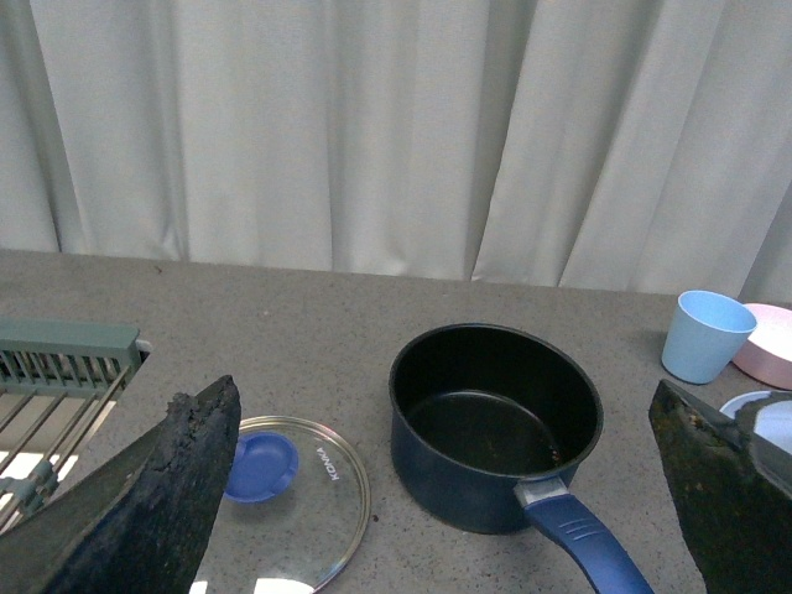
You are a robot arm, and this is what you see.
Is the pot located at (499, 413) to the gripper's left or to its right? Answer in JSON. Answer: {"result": "right"}
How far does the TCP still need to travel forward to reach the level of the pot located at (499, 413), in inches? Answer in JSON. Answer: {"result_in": 11.3}
